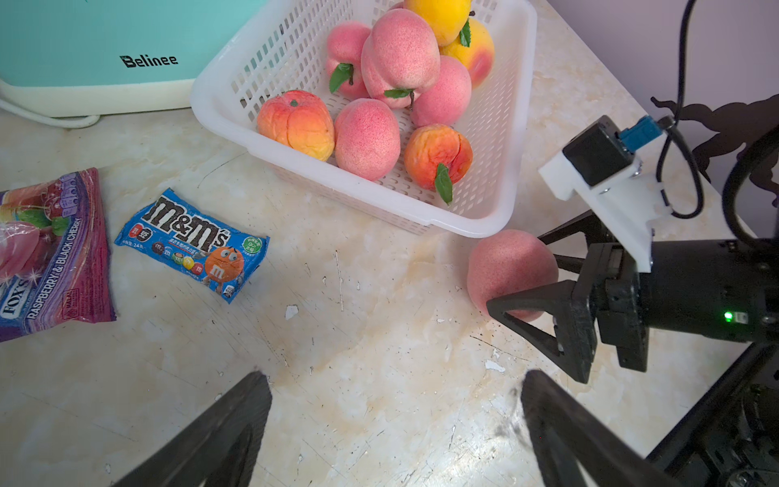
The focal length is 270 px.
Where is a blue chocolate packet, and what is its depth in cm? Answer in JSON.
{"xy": [185, 239], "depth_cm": 24.3}
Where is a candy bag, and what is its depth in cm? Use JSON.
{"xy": [74, 256], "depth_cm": 21.6}
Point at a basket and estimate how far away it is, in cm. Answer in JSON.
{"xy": [269, 61], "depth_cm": 25.5}
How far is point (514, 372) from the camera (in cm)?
27.2
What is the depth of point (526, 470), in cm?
24.2
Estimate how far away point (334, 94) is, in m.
0.348
